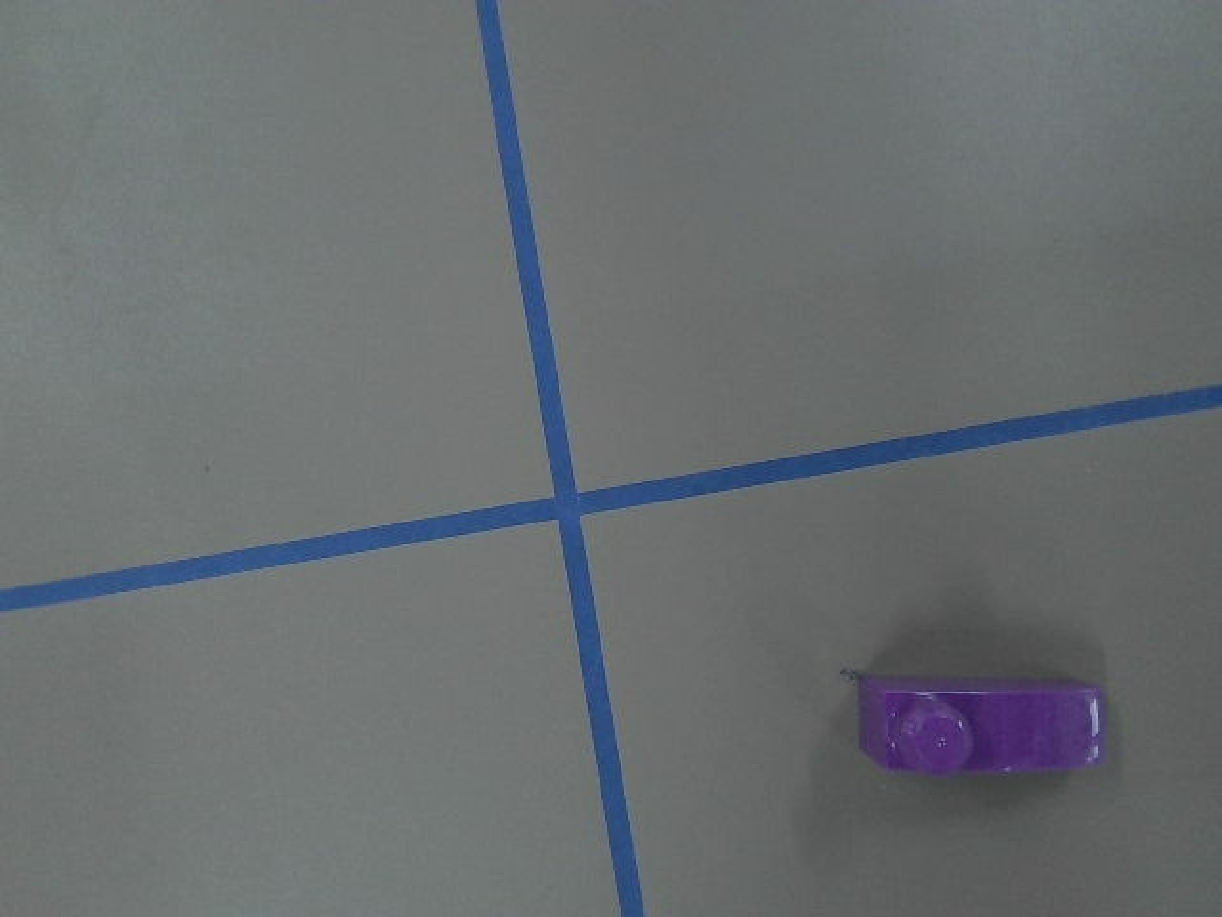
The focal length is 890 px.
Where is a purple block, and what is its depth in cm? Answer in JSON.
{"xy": [919, 725], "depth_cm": 32.5}
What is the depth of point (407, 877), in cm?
37.9
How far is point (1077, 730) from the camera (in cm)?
34.6
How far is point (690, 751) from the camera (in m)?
0.380
